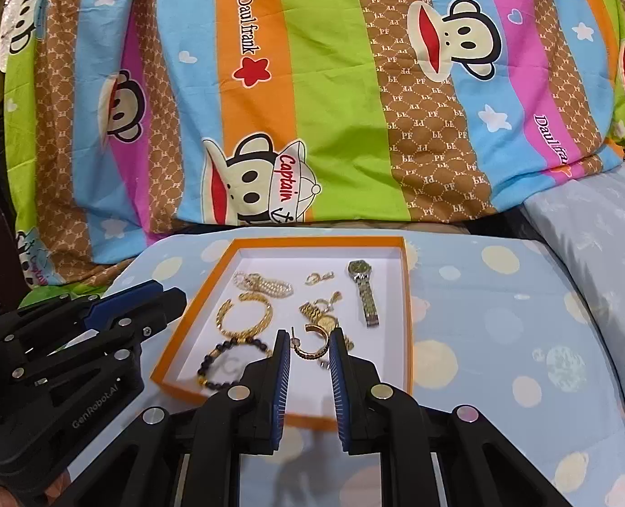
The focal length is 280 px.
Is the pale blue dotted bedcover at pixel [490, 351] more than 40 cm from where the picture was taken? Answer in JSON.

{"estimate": false}

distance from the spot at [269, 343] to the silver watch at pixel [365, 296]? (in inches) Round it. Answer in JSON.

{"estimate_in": 4}

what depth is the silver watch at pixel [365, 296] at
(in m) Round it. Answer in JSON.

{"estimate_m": 0.27}

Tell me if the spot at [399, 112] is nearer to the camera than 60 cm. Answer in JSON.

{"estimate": true}

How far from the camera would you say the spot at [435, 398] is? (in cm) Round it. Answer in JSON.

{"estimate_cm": 18}

